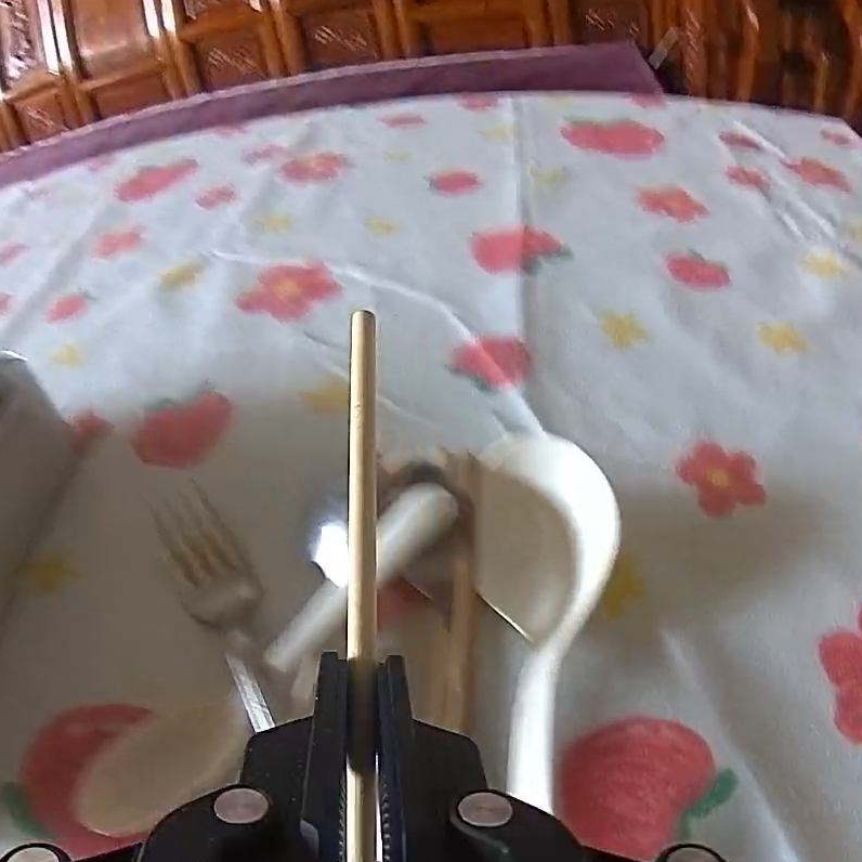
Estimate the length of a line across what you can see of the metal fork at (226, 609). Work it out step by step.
True size ≈ 2.5 cm
Edge pixels: (198, 622), (261, 594)
Size in the image = sqrt((261 - 198)^2 + (622 - 594)^2) = 69 px
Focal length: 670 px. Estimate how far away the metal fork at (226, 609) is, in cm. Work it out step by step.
Depth = focal length * true size / size in the image = 670 * 2.5 / 69 = 24.3 cm
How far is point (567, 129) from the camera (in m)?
0.433
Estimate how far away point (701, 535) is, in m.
0.212
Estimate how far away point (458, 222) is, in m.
0.363
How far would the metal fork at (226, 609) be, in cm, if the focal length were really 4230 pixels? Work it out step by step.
Depth = focal length * true size / size in the image = 4230 * 2.5 / 69 = 153.3 cm
